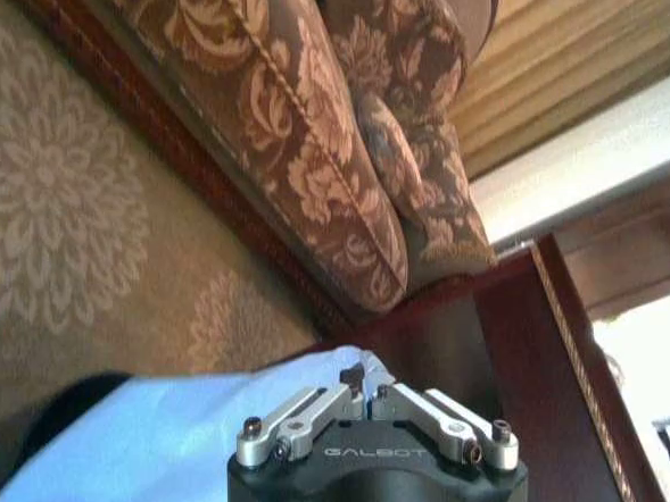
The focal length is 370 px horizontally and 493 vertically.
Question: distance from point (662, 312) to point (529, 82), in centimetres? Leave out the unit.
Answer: 155.7

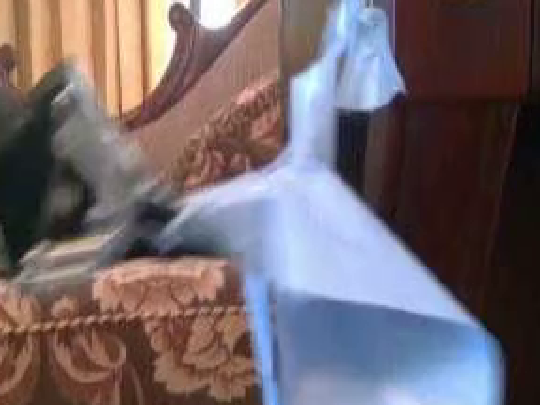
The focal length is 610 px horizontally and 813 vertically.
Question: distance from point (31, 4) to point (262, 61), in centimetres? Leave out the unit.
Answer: 110.2

